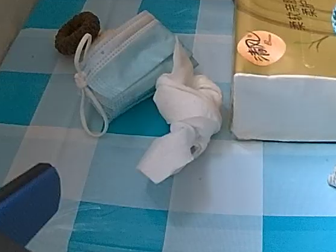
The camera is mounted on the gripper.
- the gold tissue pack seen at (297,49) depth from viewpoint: 27.8 cm.
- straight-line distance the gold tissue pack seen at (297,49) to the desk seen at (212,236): 12.5 cm.
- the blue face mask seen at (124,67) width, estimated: 5.4 cm.
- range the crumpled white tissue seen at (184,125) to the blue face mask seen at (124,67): 6.3 cm.
